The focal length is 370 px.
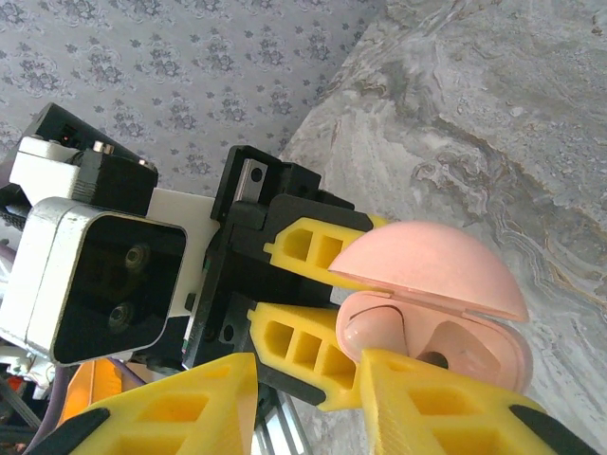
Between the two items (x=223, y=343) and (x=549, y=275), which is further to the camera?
(x=549, y=275)

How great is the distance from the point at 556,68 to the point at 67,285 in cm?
39.2

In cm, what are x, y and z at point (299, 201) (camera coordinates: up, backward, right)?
(1.0, -14.2, -0.2)

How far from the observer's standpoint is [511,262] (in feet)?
0.930

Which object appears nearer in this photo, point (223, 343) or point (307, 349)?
point (307, 349)

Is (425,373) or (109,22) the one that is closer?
(425,373)

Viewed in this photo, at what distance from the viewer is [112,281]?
0.109m

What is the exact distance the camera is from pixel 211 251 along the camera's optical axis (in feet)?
0.533

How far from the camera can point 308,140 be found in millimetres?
602

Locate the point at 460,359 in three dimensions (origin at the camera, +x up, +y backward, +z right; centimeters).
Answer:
(-3.4, -9.5, 4.0)

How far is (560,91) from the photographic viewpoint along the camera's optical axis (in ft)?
1.017

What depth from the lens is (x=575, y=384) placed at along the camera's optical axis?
8.87 inches

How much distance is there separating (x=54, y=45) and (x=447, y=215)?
1.865ft

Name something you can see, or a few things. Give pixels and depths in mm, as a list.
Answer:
- seated earbud (372, 327): 100 mm

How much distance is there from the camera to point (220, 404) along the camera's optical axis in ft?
0.215

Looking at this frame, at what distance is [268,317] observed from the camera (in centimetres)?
13.7

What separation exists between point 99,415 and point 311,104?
688mm

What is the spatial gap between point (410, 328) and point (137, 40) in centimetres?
61.0
